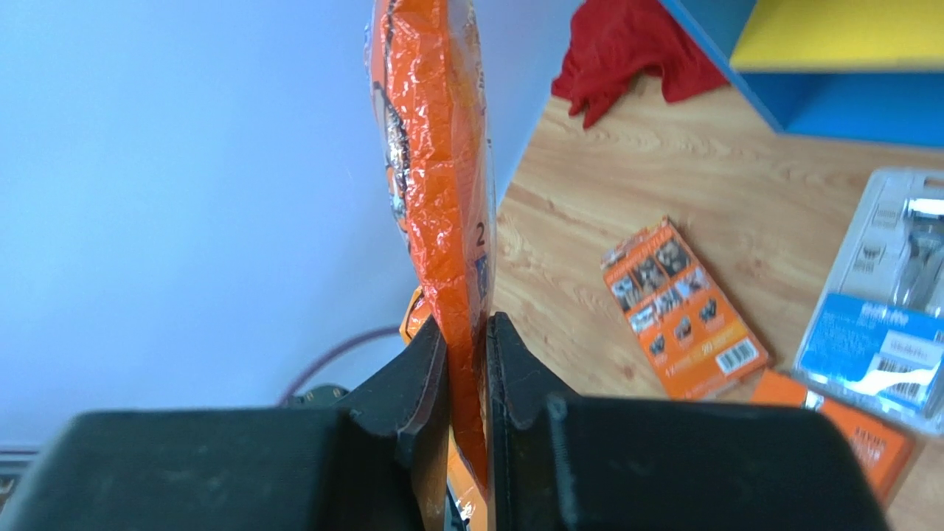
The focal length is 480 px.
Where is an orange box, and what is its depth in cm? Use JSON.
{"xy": [699, 344], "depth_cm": 46.2}
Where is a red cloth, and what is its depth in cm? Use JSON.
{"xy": [630, 41], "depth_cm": 60.4}
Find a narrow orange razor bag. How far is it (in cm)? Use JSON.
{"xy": [424, 60], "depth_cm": 9.0}
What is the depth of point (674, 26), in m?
0.577
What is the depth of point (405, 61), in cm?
9.1
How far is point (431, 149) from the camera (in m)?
0.096
